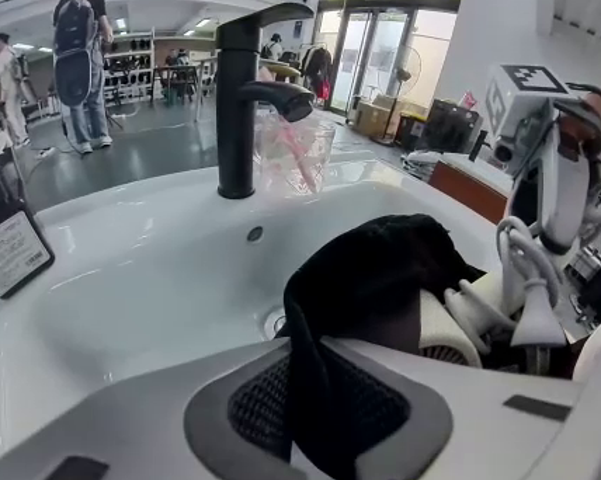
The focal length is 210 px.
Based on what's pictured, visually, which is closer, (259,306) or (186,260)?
(186,260)

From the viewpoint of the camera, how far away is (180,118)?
2.266 metres

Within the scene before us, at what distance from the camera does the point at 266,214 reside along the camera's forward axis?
23.5 centimetres

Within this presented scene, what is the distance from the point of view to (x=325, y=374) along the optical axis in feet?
0.300

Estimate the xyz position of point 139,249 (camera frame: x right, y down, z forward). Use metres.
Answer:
(-0.143, 0.009, 0.165)

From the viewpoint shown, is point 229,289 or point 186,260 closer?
point 186,260

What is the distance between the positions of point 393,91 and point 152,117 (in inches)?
143.06

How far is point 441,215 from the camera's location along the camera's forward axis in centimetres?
30.3

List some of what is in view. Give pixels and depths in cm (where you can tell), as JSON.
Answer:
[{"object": "black faucet", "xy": [239, 96], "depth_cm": 16.4}, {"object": "clear cup", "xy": [287, 157]}, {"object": "white sink", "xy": [136, 278], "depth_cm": 16.5}, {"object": "black bag", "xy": [370, 278]}]

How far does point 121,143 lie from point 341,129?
2.890 m

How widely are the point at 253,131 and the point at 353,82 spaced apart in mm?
4580

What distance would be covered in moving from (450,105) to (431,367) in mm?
3038

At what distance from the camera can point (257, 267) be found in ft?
0.827

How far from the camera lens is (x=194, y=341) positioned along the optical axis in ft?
0.707

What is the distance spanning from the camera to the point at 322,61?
3428 mm

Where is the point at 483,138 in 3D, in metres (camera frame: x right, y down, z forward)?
(0.922, -0.511, 0.795)

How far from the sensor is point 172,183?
230 mm

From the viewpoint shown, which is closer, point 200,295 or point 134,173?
point 200,295
